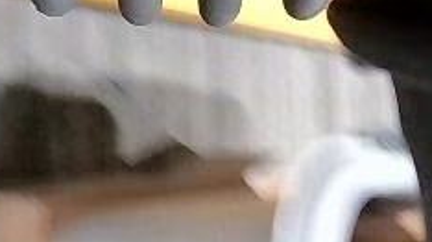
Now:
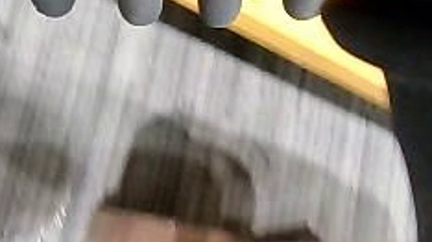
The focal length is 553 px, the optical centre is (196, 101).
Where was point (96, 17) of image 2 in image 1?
out of view
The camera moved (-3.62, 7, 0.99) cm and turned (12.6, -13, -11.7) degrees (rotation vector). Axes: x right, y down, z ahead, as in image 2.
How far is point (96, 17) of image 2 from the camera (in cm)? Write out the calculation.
Match in image 1: out of view, so can't triangulate
Depth by eye ≈ 61.7 cm
